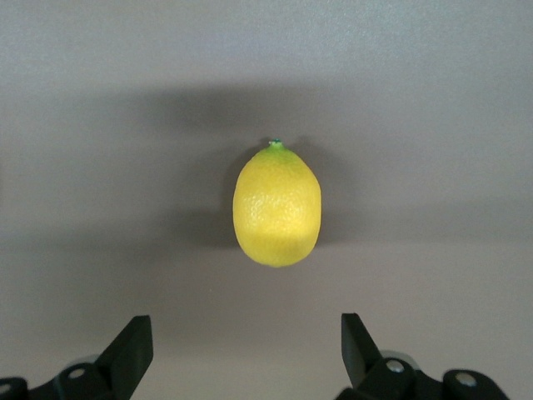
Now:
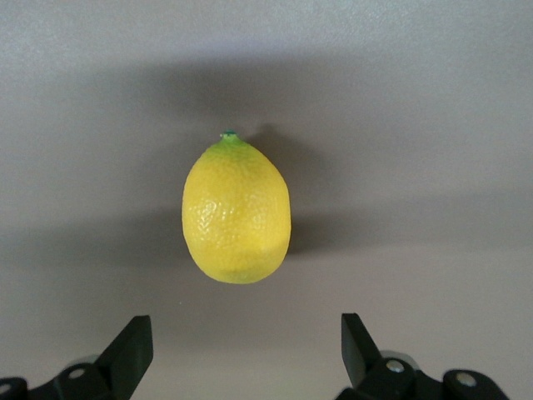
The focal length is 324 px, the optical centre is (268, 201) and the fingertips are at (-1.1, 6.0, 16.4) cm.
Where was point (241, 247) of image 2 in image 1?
[286, 232]
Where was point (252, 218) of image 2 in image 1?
[296, 209]
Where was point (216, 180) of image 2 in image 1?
[269, 177]
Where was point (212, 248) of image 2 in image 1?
[262, 232]
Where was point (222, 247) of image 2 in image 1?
[270, 232]
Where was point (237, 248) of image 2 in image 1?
[283, 233]
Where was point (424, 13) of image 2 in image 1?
[432, 57]
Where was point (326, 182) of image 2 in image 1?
[348, 186]
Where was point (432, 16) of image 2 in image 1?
[438, 59]
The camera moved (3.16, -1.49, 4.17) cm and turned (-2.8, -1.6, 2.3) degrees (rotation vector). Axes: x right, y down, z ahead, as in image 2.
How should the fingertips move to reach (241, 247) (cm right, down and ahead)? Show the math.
Same point in image 1: (286, 232)
Lens distortion: small
Corrected for the turn = (286, 232) rotated by (2.8, 1.6, -2.3) degrees = (296, 215)
Parallax in x = 296 - 241 = 55 px
Pixels from centre = 296 - 268 = 28 px
Depth = (focal length × move right - pixels from centre × move ahead) / parallax = (324 × 3.16 - 28 × 4.17) / 55 = (1023.84 - 116.76) / 55 = 907.08 / 55 = 16.5 cm
Right of the camera = (x - centre x) × depth / focal length = (241 - 268) × 16.5 / 324 = -1.4 cm
Down from the camera = (y - centre y) × depth / focal length = (247 - 201) × 16.5 / 324 = 2.3 cm
From the fingertips = (right, down, depth) - fingertips = (-1.4, 2.3, 16.5) - (-1.1, 6.0, 16.4) = (-0.3, -3.7, 0.1) cm
Would closing now pinch that exact spot? no
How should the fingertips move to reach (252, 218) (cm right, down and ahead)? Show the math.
Same point in image 1: (296, 209)
Lens distortion: small
Corrected for the turn = (296, 209) rotated by (2.8, 1.6, -2.3) degrees = (305, 192)
Parallax in x = 305 - 252 = 53 px
Pixels from centre = 305 - 268 = 37 px
Depth = (focal length × move right - pixels from centre × move ahead) / parallax = (324 × 3.16 - 37 × 4.17) / 53 = (1023.84 - 154.29) / 53 = 869.55 / 53 = 16.4 cm
Right of the camera = (x - centre x) × depth / focal length = (252 - 268) × 16.4 / 324 = -0.8 cm
Down from the camera = (y - centre y) × depth / focal length = (218 - 201) × 16.4 / 324 = 0.9 cm
From the fingertips = (right, down, depth) - fingertips = (-0.8, 0.9, 16.4) - (-1.1, 6.0, 16.4) = (0.3, -5.1, 0.0) cm
Would closing now pinch that exact spot? no
